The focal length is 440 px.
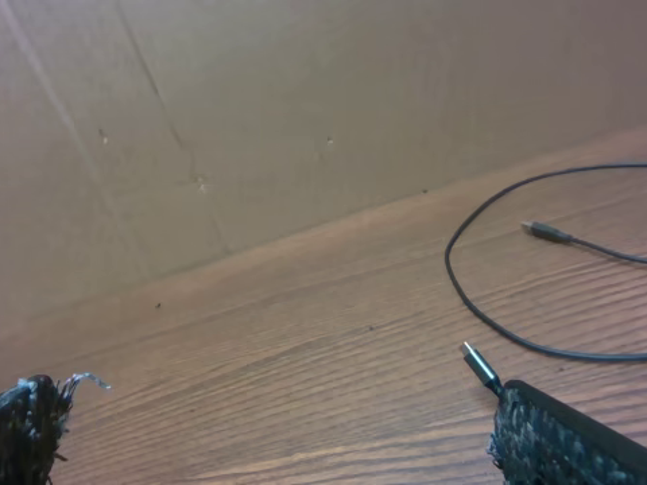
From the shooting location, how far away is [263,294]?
52.1 centimetres

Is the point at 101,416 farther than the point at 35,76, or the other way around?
the point at 35,76

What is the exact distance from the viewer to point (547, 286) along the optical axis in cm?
38.2

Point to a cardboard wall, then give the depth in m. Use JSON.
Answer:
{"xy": [194, 121], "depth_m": 0.576}

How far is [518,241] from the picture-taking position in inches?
17.78

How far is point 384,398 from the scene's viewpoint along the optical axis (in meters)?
0.329

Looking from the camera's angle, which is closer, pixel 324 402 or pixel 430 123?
pixel 324 402

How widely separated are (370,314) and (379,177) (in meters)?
0.254

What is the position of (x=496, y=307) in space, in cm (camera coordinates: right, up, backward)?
(14.3, -5.4, -37.7)

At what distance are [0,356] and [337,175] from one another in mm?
565

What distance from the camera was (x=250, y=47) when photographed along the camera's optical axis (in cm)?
53.9

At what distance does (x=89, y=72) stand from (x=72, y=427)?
431 mm

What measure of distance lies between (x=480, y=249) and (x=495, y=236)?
0.028 meters

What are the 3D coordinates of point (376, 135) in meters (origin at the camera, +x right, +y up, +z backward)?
(0.070, 0.144, -0.593)

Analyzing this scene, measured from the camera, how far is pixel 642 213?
0.428 metres

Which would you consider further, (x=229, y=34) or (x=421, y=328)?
(x=229, y=34)

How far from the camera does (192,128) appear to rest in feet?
1.901

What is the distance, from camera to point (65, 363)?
52.5cm
